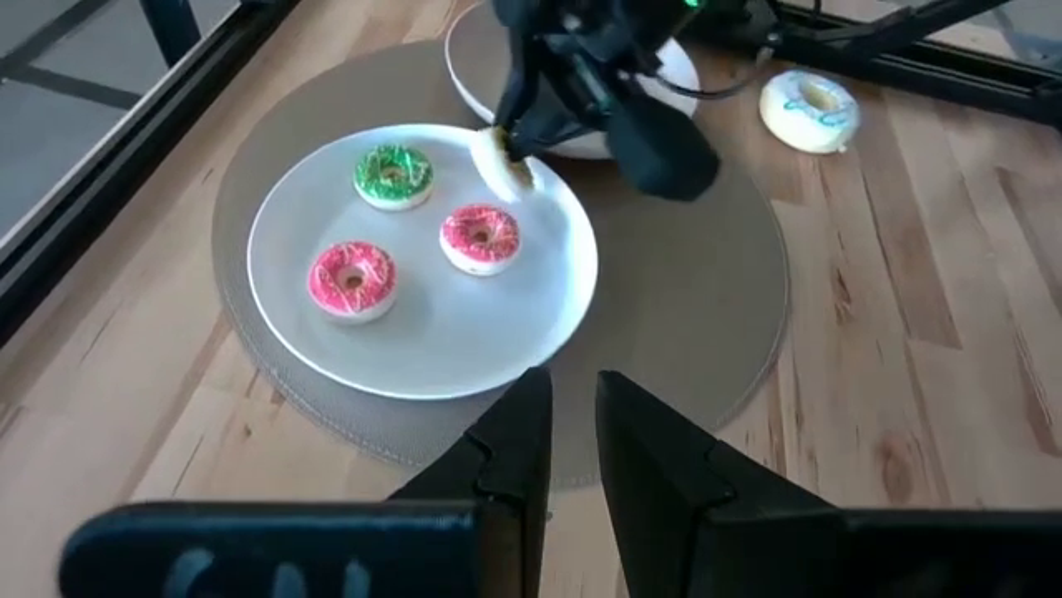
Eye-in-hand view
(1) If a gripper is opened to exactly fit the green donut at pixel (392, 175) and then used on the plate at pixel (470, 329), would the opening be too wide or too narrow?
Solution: too narrow
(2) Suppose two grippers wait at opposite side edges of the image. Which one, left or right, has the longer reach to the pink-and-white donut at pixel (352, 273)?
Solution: right
